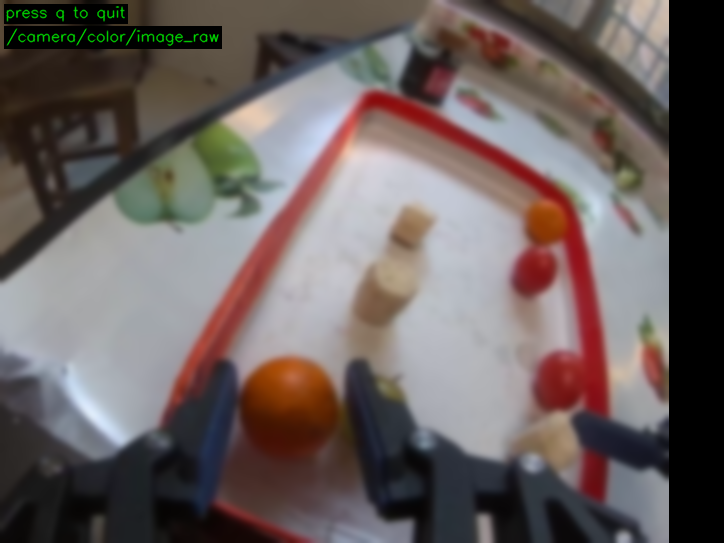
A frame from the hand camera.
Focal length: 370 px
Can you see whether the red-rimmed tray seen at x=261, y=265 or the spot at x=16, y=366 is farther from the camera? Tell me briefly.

My answer is the red-rimmed tray seen at x=261, y=265.

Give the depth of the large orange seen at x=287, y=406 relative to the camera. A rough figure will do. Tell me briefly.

Approximately 0.10 m.

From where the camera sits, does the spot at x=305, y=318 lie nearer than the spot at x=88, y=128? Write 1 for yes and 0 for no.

1

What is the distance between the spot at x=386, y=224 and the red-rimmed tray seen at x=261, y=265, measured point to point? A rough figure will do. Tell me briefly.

Roughly 0.10 m in a straight line.

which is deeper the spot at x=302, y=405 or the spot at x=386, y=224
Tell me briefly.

The spot at x=386, y=224, I'd say.

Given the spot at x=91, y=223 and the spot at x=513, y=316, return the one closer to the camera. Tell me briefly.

Should be the spot at x=91, y=223.

